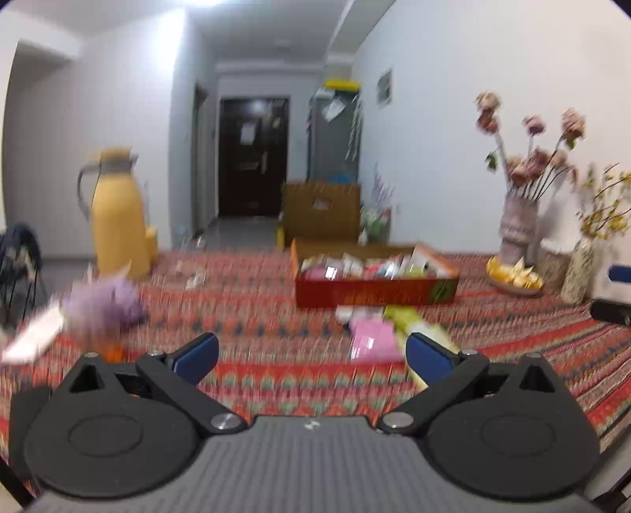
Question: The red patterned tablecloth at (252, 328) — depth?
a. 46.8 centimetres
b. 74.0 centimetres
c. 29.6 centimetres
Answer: a. 46.8 centimetres

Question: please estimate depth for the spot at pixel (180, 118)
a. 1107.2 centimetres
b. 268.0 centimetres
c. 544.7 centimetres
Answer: b. 268.0 centimetres

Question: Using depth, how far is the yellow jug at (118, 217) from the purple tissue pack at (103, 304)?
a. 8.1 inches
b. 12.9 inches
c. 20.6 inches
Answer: b. 12.9 inches

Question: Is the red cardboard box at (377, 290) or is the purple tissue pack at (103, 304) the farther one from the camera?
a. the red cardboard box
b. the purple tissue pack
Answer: a. the red cardboard box

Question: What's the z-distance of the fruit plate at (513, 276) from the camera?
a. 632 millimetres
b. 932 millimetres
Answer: a. 632 millimetres

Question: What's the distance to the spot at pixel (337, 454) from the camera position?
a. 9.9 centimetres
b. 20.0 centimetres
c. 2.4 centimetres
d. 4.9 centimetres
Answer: d. 4.9 centimetres

